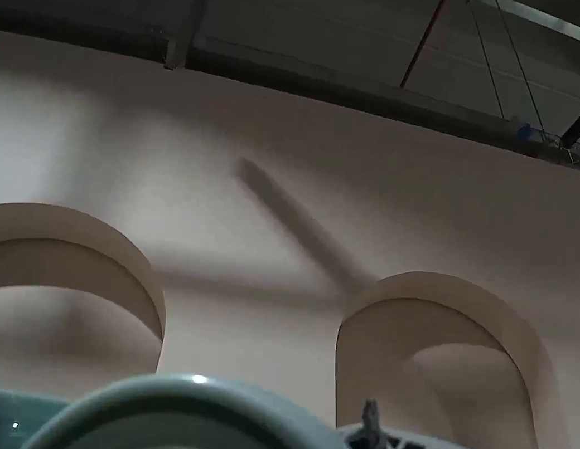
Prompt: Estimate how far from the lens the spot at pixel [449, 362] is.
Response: 1.90 meters

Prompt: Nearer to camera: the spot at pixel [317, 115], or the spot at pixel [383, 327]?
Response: the spot at pixel [383, 327]

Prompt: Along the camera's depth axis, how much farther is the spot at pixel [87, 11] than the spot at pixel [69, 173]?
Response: 0.50 meters

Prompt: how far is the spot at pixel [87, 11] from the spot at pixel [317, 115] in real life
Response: 1.04 meters

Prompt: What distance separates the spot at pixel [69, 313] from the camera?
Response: 1.70 meters

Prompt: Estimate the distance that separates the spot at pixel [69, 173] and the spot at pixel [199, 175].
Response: 0.41 meters

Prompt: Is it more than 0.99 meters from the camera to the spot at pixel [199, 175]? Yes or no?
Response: yes

